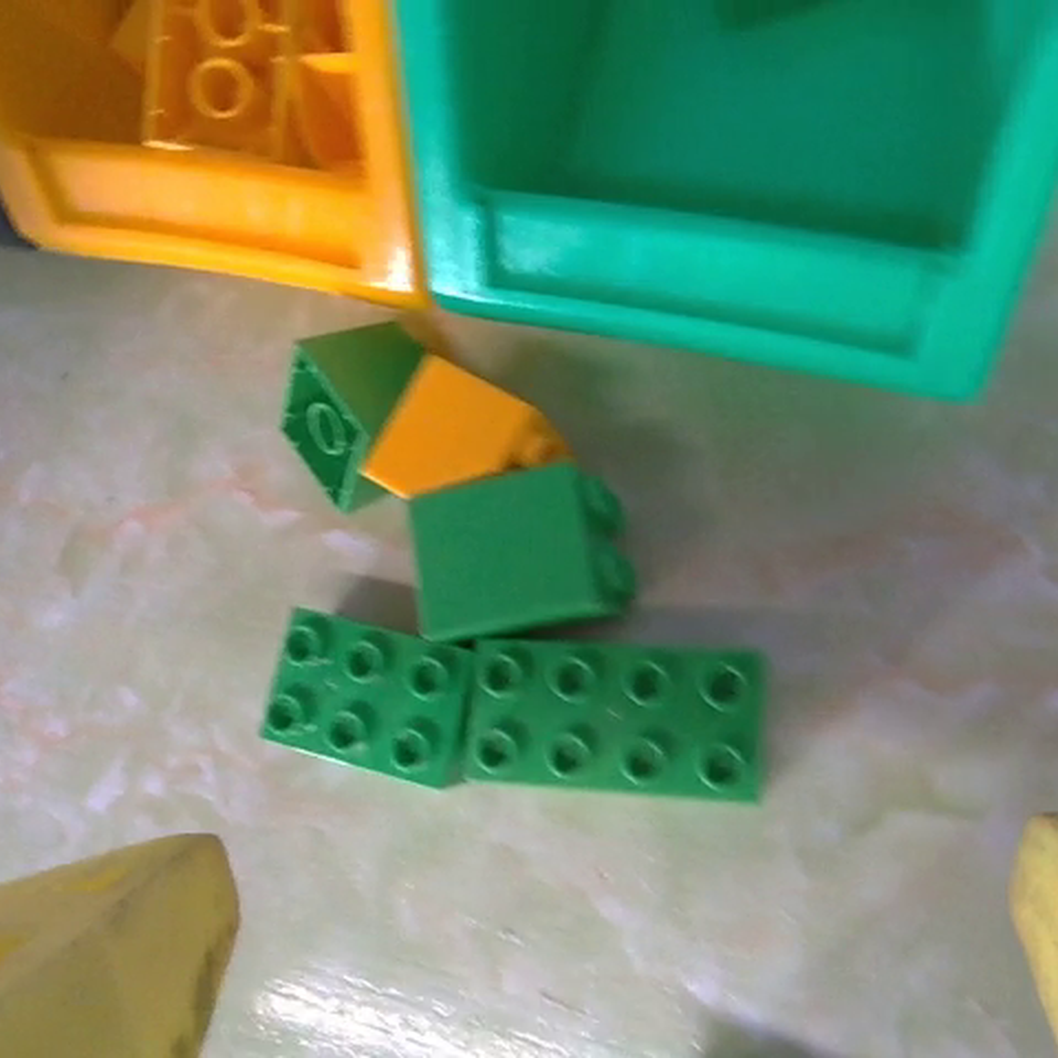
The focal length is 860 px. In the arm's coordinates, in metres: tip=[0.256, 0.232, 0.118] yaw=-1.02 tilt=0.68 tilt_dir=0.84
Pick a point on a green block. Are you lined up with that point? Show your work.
Green block: at (519, 552)
Going straight down, the gripper lands at: (716, 794)
Gap right in the image ≈ -0.037 m
Gap up in the image ≈ 0.051 m
Image right, in the arm's axes = (cos(yaw), sin(yaw)) = (cos(-1.02), sin(-1.02)) = (0.523, -0.852)
Image up, in the arm's axes = (-sin(yaw), cos(yaw)) = (0.852, 0.523)
Move = gap right · image right + gap up · image up = -0.037 · (0.523, -0.852) + 0.051 · (0.852, 0.523) = (0.024, 0.058) m
Target = tip + move = (0.256, 0.232) + (0.024, 0.058) = (0.280, 0.290) m
Distance to move = √(0.024² + 0.058²) = 0.063 m
Lined up (within 0.02 m)? 0.063 ≥ 0.02, so no
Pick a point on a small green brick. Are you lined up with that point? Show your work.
Small green brick: at (347, 408)
Going straight down, the gripper lands at: (716, 794)
Gap right in the image ≈ -0.077 m
Gap up in the image ≈ 0.086 m
Image right, in the arm's axes = (cos(yaw), sin(yaw)) = (cos(-1.02), sin(-1.02)) = (0.523, -0.852)
Image up, in the arm's axes = (-sin(yaw), cos(yaw)) = (0.852, 0.523)
Move = gap right · image right + gap up · image up = -0.077 · (0.523, -0.852) + 0.086 · (0.852, 0.523) = (0.033, 0.111) m
Target = tip + move = (0.256, 0.232) + (0.033, 0.111) = (0.289, 0.343) m
Distance to move = √(0.033² + 0.111²) = 0.116 m
Lined up (within 0.02 m)? 0.116 ≥ 0.02, so no
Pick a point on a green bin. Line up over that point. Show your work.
Green bin: at (732, 243)
Going straight down, the gripper lands at: (716, 794)
Gap right in the image ≈ 0.012 m
Gap up in the image ≈ 0.106 m
Image right, in the arm's axes = (cos(yaw), sin(yaw)) = (cos(-1.02), sin(-1.02)) = (0.523, -0.852)
Image up, in the arm's axes = (-sin(yaw), cos(yaw)) = (0.852, 0.523)
Move = gap right · image right + gap up · image up = 0.012 · (0.523, -0.852) + 0.106 · (0.852, 0.523) = (0.097, 0.045) m
Target = tip + move = (0.256, 0.232) + (0.097, 0.045) = (0.353, 0.277) m
Distance to move = √(0.097² + 0.045²) = 0.107 m
Lined up before moving (within 0.02 m)? 0.107 ≥ 0.02, so no
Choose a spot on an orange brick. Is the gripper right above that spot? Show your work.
Orange brick: at (457, 422)
Going straight down, the gripper lands at: (716, 794)
Gap right in the image ≈ -0.051 m
Gap up in the image ≈ 0.081 m
Image right, in the arm's axes = (cos(yaw), sin(yaw)) = (cos(-1.02), sin(-1.02)) = (0.523, -0.852)
Image up, in the arm's axes = (-sin(yaw), cos(yaw)) = (0.852, 0.523)
Move = gap right · image right + gap up · image up = -0.051 · (0.523, -0.852) + 0.081 · (0.852, 0.523) = (0.042, 0.086) m
Target = tip + move = (0.256, 0.232) + (0.042, 0.086) = (0.298, 0.318) m
Distance to move = √(0.042² + 0.086²) = 0.096 m
Lined up (within 0.02 m)? 0.096 ≥ 0.02, so no
